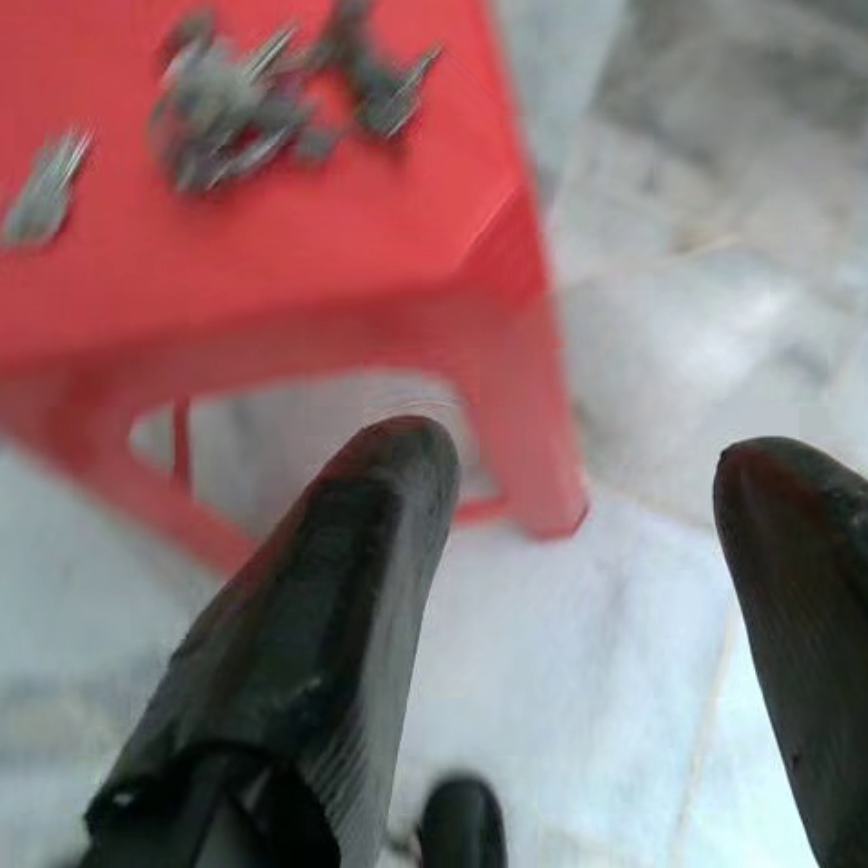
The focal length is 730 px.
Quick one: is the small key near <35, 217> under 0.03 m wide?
Yes.

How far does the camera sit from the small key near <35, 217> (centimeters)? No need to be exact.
28 cm.

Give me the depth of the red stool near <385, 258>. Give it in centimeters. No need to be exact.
27 cm.

